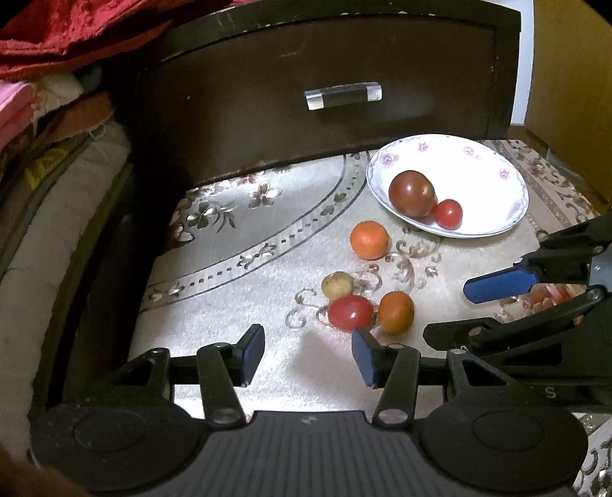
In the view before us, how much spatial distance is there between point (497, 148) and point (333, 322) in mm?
359

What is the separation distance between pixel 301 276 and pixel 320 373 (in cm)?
9.3

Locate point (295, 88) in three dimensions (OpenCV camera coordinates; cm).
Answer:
(-1.5, -20.6, 28.6)

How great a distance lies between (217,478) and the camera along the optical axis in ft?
0.13

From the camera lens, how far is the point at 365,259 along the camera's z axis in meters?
0.25

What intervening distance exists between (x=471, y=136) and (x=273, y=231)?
32.5 centimetres

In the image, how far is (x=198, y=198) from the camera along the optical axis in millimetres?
358

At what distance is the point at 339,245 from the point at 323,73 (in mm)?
203

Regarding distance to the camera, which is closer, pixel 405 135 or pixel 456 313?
pixel 456 313

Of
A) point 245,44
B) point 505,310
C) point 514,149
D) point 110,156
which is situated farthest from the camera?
point 514,149

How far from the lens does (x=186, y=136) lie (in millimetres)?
315

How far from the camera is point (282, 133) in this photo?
1.087 ft

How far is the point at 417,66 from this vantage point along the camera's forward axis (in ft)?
0.87

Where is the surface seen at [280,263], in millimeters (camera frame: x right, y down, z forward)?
(-26, 0, 270)

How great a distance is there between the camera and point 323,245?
276 mm

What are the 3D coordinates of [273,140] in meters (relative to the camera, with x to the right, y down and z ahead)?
(-0.044, -0.158, 0.339)

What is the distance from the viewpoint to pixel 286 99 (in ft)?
0.97

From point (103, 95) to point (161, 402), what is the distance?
1.189ft

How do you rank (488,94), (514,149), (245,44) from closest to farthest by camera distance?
(245,44), (488,94), (514,149)

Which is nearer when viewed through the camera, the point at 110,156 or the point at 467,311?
the point at 467,311

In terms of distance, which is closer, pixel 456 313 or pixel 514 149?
pixel 456 313

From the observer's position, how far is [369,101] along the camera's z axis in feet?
1.00

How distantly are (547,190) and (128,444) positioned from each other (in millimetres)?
432
